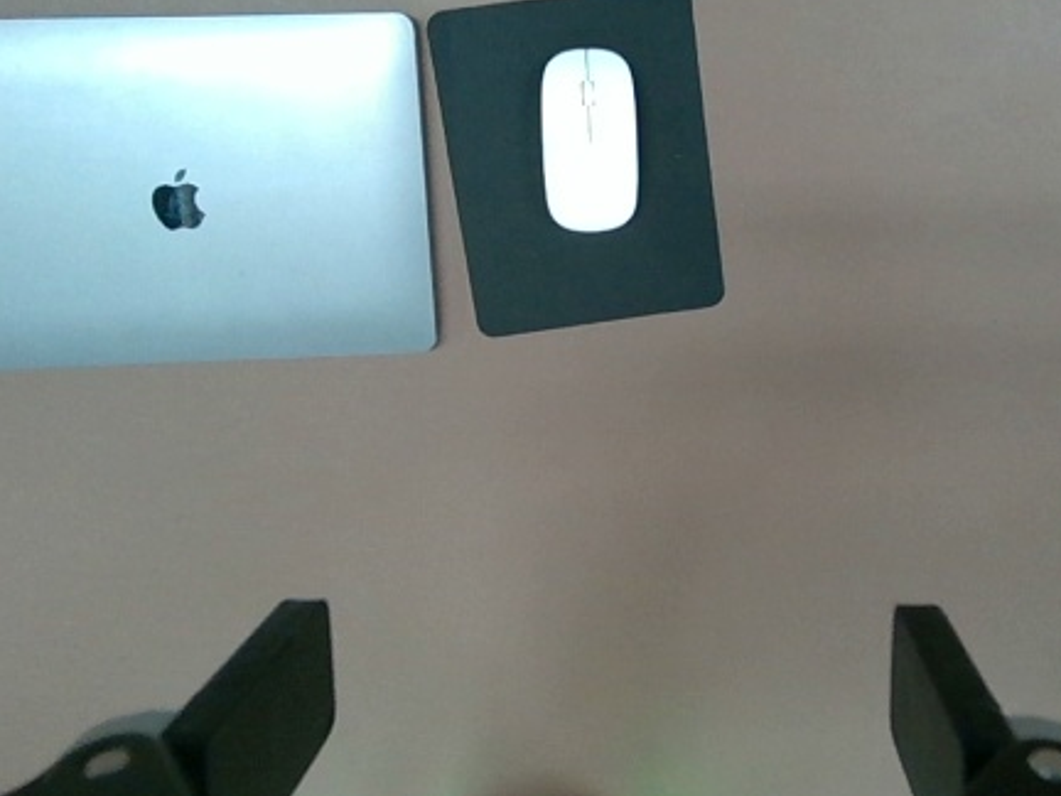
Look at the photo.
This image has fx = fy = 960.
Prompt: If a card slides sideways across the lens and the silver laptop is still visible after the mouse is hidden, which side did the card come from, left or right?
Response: right

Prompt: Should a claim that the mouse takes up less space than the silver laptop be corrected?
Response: no

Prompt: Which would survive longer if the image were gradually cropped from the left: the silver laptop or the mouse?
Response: the mouse

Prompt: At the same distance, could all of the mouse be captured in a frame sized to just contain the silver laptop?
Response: yes

